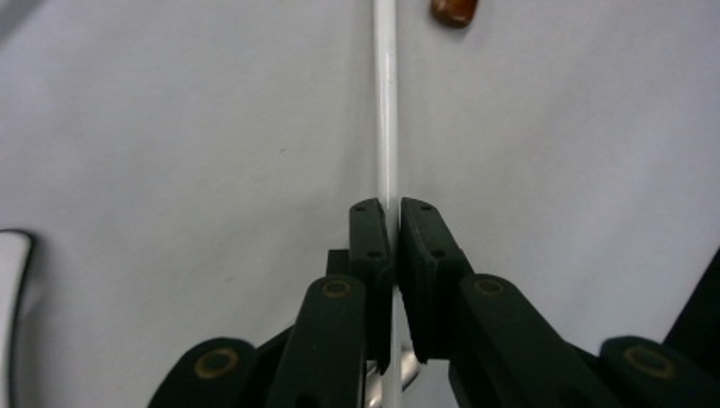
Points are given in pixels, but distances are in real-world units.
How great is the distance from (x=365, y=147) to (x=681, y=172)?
125mm

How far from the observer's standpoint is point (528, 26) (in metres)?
0.134

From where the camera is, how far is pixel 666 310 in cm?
14.1

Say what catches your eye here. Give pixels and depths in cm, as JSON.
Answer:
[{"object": "white chopstick", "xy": [388, 109], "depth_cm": 12.4}]

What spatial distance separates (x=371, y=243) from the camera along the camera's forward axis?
0.080 m

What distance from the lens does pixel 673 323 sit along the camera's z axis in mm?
141

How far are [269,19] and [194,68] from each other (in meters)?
0.029

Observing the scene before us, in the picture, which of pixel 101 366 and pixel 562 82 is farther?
pixel 562 82

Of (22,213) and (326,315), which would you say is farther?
(22,213)

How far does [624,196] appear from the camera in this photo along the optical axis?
139 mm

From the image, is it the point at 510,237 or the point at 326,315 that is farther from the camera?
the point at 510,237

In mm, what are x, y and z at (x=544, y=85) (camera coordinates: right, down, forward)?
(68, -44, 135)

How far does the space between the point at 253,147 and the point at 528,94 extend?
99mm

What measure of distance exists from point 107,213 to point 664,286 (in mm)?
199

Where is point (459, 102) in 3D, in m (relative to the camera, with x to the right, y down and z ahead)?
(0.035, -0.036, 0.129)

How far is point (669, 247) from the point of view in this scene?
14.1cm

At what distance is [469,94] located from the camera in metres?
0.130

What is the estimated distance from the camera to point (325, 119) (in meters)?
0.122
